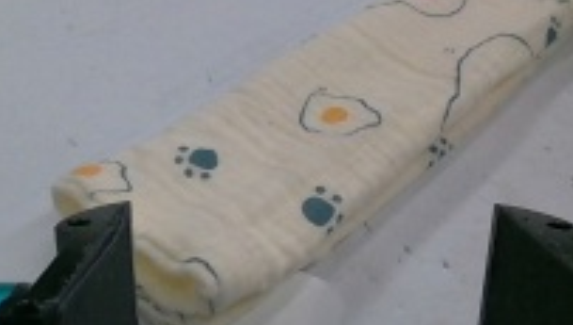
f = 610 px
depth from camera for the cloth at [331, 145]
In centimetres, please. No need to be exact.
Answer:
21 cm
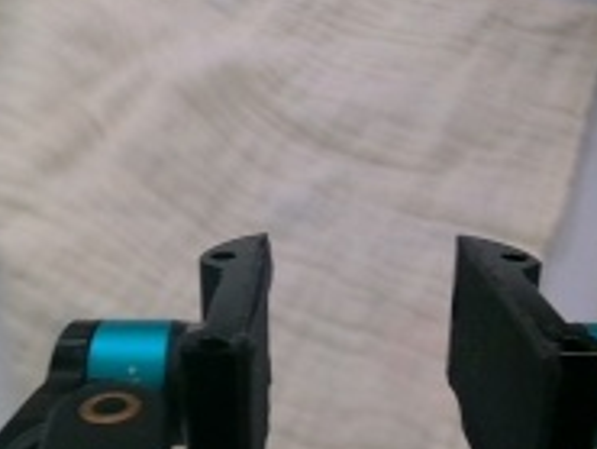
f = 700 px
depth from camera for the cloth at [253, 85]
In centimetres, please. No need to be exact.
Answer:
27 cm
